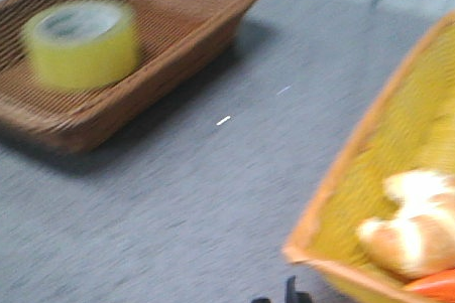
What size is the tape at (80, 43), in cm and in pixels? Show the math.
Physical span ≈ 11.1 cm
Opposite edges: (28, 52), (136, 36)
Span in the image = √((136 - 28)² + (52 - 36)²) = 109 px
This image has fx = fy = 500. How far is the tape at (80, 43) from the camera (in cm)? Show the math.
Depth = focal length × physical span / span in the image = 500 × 11.1 / 109 = 50.9 cm
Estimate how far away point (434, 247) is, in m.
0.329
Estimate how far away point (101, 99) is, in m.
0.425
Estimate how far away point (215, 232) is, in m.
0.409
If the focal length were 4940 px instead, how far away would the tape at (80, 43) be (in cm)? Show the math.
Depth = focal length × physical span / span in the image = 4940 × 11.1 / 109 = 503.1 cm
